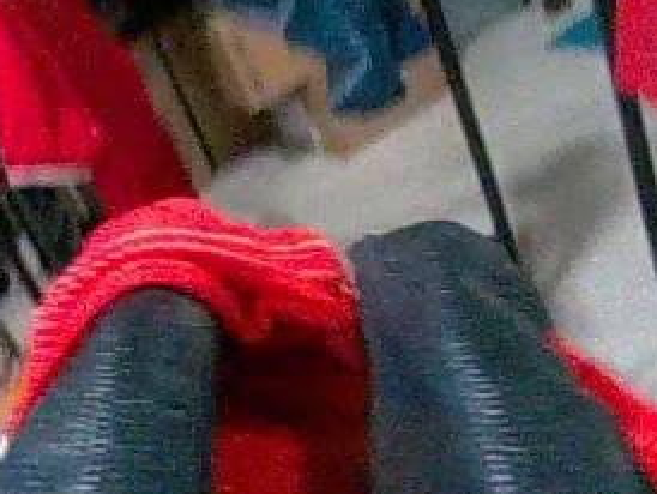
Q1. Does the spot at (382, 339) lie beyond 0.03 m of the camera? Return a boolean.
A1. true

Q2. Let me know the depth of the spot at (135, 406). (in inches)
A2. 2.5

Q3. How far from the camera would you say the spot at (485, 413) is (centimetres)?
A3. 6.8

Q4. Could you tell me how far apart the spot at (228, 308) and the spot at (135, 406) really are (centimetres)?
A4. 1.8

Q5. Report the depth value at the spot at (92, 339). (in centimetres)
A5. 7.1

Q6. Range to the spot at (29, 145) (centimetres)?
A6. 118.5

